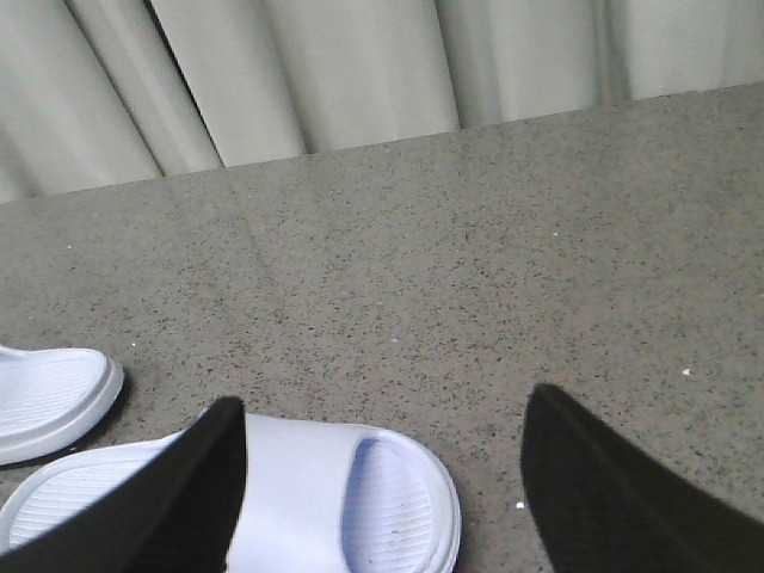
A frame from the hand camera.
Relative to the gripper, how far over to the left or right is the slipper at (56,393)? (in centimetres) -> 20.8 cm to the left
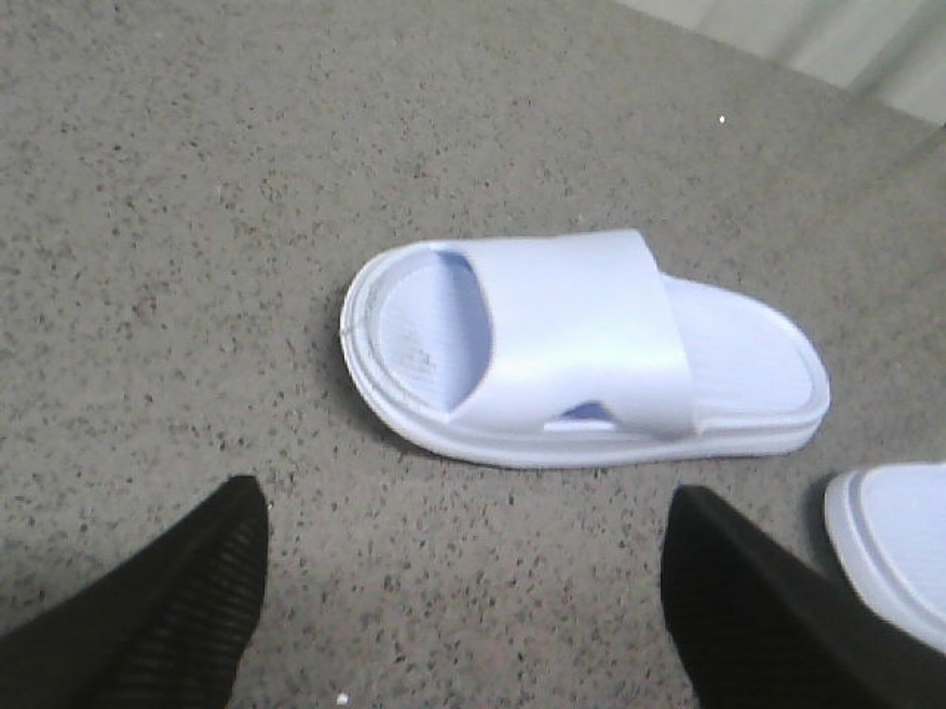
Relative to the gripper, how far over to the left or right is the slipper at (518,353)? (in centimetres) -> 1.8 cm to the right
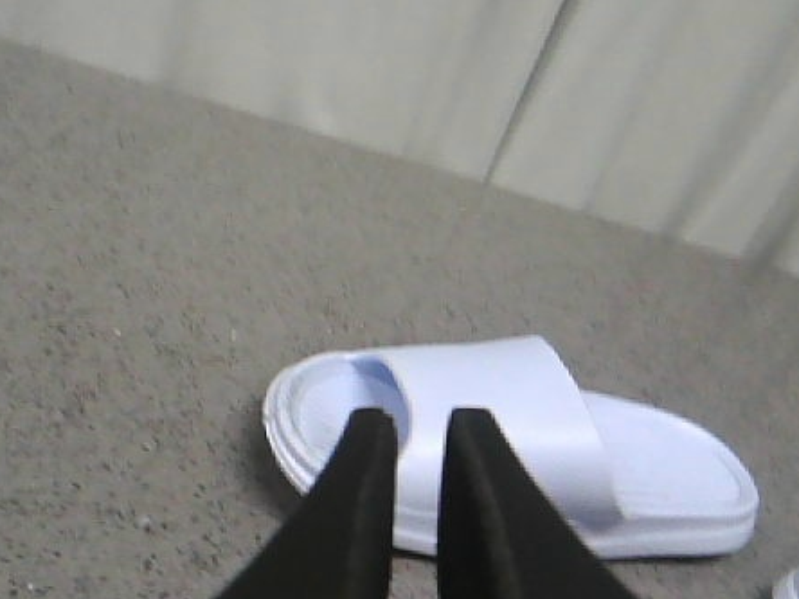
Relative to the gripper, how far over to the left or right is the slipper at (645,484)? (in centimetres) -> 10.0 cm to the right
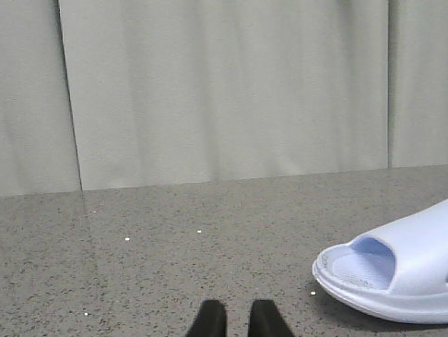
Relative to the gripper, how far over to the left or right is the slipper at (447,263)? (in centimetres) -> 13.5 cm to the right
